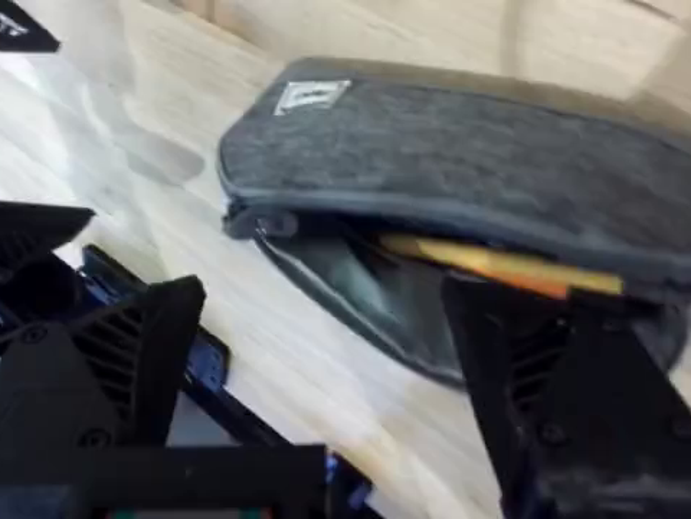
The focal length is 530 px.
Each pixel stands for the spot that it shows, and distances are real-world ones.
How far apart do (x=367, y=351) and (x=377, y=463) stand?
0.415 feet

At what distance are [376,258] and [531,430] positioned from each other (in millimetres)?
151

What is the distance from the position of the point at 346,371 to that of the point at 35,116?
0.375 m

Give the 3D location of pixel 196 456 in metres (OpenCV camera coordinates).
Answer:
(-0.028, 0.037, 0.100)

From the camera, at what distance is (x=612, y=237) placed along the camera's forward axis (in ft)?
0.536

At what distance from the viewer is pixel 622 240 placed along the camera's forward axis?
0.163m

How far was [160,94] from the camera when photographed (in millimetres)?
373

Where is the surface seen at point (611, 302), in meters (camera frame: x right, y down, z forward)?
(0.111, 0.018, 0.226)

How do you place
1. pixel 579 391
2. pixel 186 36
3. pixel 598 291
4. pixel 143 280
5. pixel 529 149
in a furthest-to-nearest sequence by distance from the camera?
pixel 143 280, pixel 186 36, pixel 598 291, pixel 529 149, pixel 579 391

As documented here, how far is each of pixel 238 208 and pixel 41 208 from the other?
0.522ft

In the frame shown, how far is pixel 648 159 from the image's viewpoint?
0.193 metres

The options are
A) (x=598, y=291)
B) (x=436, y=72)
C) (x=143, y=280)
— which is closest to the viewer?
(x=598, y=291)

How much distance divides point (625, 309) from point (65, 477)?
0.212 meters

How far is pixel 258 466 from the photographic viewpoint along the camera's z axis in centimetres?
9.8

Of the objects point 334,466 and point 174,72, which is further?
point 334,466

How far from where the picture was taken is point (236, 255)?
420 mm

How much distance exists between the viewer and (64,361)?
127 mm

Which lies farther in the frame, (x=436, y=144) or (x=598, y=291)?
(x=598, y=291)

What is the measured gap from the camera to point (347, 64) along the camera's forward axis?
0.909 feet

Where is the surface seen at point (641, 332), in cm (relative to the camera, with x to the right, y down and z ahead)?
(12.0, 3.0, 22.2)

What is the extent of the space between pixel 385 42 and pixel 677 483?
8.93 inches

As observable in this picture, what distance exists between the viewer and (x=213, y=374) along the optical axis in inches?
20.43

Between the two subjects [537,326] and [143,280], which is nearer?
[537,326]
